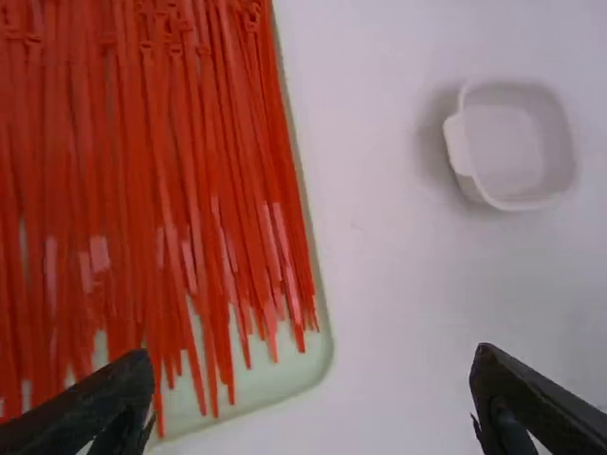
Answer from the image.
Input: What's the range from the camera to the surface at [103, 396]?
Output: approx. 7.2 cm
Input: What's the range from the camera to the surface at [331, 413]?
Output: approx. 30.3 cm
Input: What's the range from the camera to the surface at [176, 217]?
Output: approx. 26.4 cm
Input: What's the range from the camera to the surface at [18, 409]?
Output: approx. 21.6 cm
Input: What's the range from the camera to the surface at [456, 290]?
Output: approx. 37.9 cm
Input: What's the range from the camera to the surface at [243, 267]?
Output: approx. 28.1 cm
